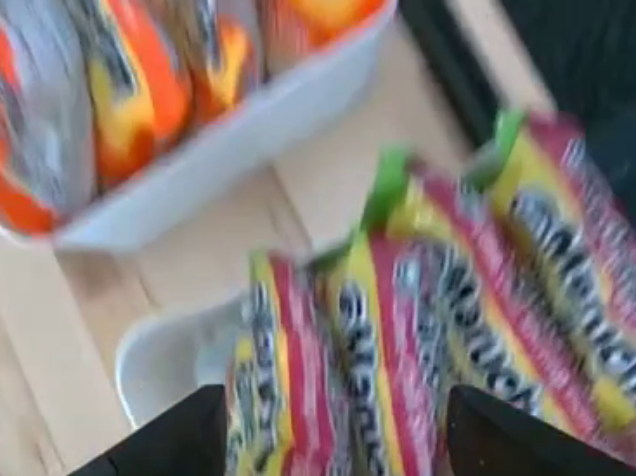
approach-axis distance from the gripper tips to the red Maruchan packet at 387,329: 0.075 m
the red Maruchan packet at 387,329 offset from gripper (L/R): 0.022 m to the right
